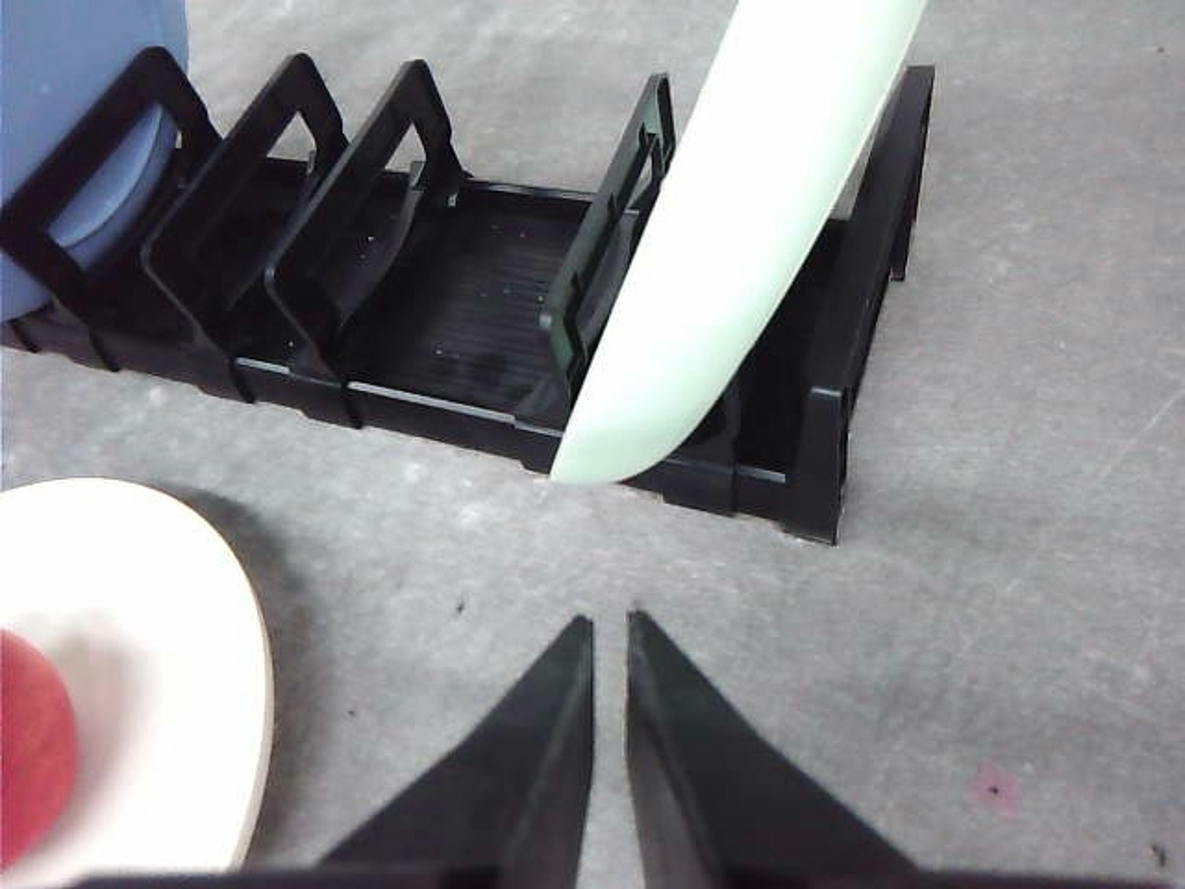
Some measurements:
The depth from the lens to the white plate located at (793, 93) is 13 centimeters.
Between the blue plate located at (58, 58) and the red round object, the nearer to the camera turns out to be the red round object.
